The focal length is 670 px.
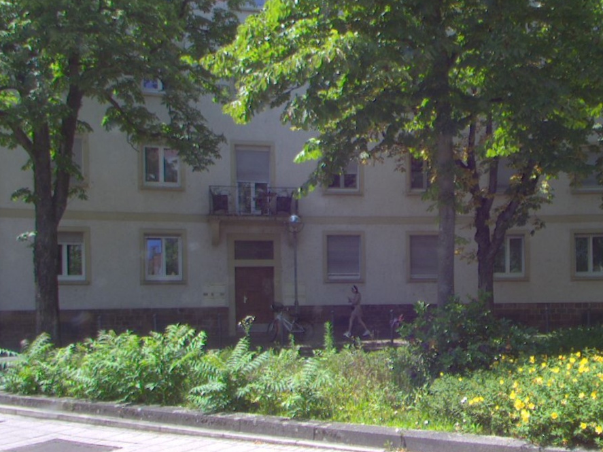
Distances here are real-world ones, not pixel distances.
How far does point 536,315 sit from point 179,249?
12.8 meters

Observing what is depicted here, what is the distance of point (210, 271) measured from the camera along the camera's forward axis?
2352cm

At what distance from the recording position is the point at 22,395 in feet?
32.1

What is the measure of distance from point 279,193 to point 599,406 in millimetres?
19618

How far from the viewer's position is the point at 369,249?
2405 centimetres

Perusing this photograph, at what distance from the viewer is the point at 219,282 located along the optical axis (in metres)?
23.5

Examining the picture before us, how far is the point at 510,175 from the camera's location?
2406 cm

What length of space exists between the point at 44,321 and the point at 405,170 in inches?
447

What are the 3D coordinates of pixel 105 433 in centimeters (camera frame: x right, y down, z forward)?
(-223, 228, 774)

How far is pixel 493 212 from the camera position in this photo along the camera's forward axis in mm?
23878

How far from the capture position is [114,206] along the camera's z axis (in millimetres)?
23111

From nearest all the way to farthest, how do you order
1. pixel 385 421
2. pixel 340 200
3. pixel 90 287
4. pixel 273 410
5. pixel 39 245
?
pixel 385 421, pixel 273 410, pixel 39 245, pixel 90 287, pixel 340 200

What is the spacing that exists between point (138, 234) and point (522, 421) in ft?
63.4

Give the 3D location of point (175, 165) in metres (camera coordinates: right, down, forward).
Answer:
(-4.28, -1.95, 24.27)

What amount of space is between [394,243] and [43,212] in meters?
11.4

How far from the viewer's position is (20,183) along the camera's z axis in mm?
22427

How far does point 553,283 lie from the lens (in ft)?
76.3

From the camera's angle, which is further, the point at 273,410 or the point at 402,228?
the point at 402,228

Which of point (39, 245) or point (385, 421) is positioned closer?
point (385, 421)

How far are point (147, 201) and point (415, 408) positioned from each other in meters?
18.0

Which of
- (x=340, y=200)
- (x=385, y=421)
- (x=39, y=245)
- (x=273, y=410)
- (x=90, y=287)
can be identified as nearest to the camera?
(x=385, y=421)

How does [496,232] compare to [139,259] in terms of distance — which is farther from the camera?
[139,259]

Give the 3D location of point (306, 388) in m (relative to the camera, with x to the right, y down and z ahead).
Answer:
(0.06, 1.72, 7.30)
